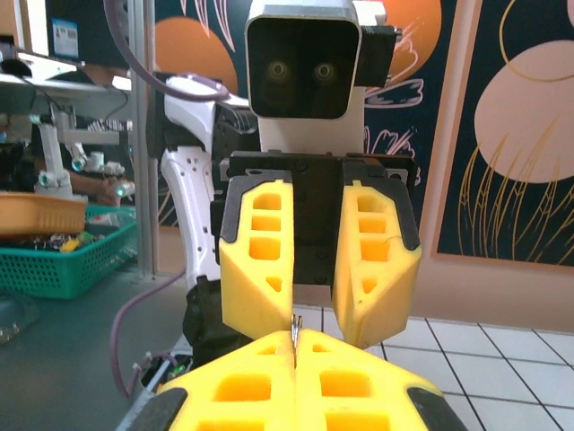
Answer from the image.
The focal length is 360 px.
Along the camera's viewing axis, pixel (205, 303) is 41.9 centimetres out.
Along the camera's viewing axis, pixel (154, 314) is 63.8 centimetres out.
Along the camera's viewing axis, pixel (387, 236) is 12.6 centimetres out.
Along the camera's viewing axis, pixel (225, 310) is 12.7 centimetres out.
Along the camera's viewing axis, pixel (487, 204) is 70.1 centimetres out.
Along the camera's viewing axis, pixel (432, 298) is 74.7 centimetres out.
